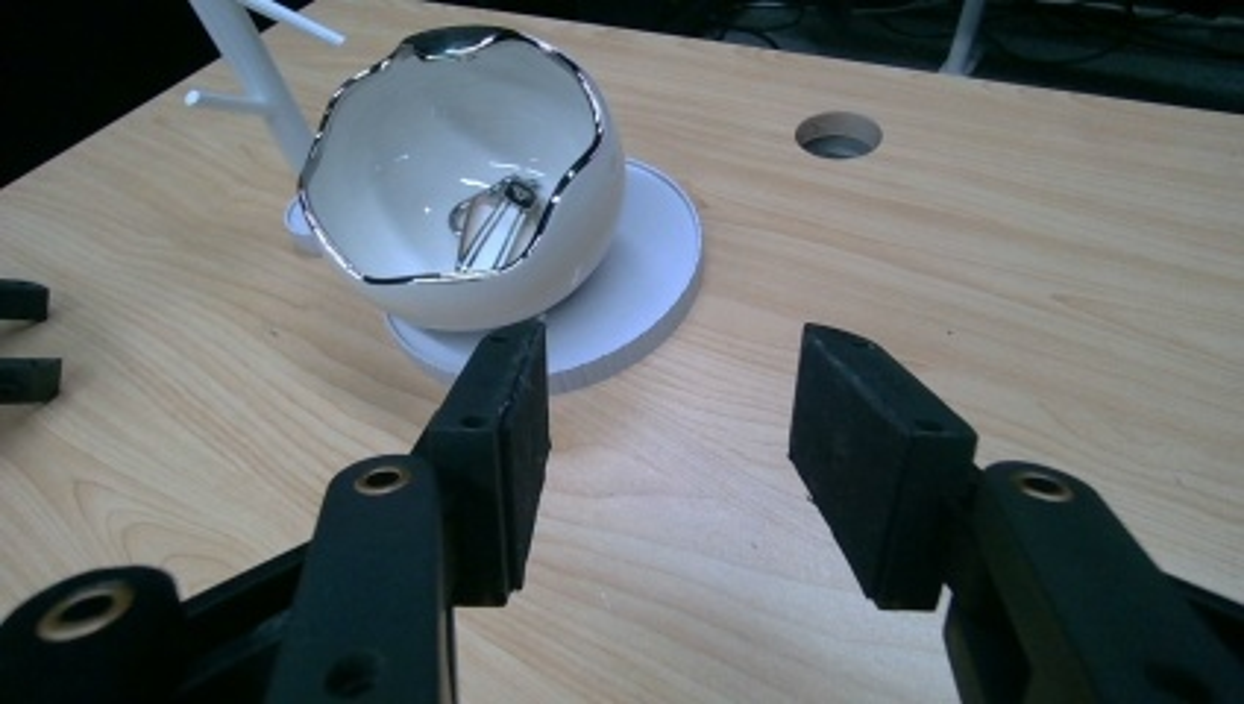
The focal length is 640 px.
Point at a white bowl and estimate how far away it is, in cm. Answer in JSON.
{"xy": [465, 174], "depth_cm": 32.7}
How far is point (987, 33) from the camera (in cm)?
147.7
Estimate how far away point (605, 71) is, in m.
0.464
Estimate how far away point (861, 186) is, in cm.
34.8
